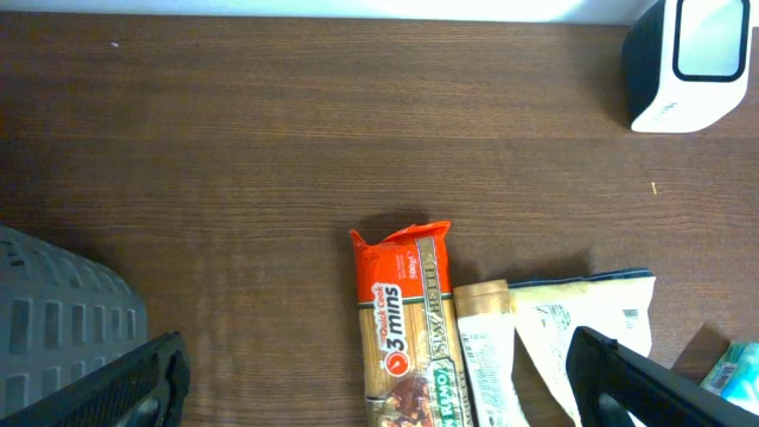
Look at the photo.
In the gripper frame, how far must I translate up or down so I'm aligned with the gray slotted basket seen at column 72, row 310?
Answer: down by 3.3 in
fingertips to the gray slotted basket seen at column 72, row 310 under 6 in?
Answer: no
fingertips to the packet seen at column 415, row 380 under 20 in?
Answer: yes
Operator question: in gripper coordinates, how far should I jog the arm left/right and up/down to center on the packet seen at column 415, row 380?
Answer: right by 1.1 in; down by 7.3 in
